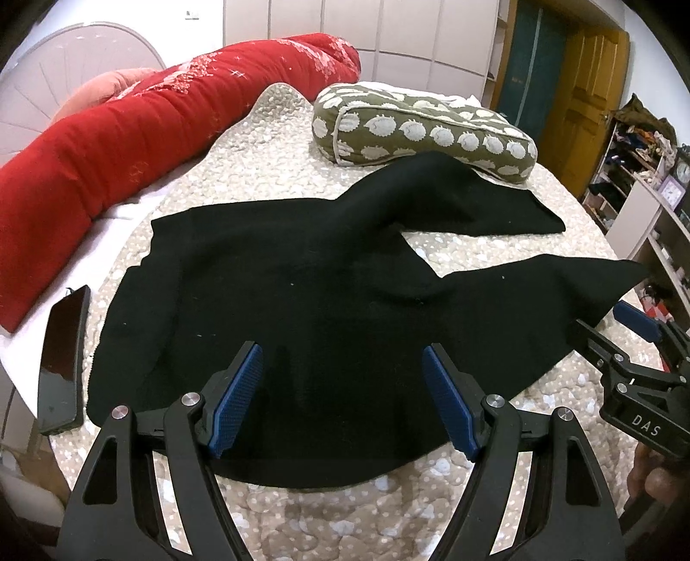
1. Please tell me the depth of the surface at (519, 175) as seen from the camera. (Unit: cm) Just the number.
38.8
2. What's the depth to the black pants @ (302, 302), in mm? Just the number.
173
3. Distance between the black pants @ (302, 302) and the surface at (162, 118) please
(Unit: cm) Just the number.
36.6
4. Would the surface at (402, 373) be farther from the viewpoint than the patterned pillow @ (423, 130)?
no
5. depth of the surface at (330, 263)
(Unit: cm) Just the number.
18.7
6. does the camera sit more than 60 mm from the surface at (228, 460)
yes
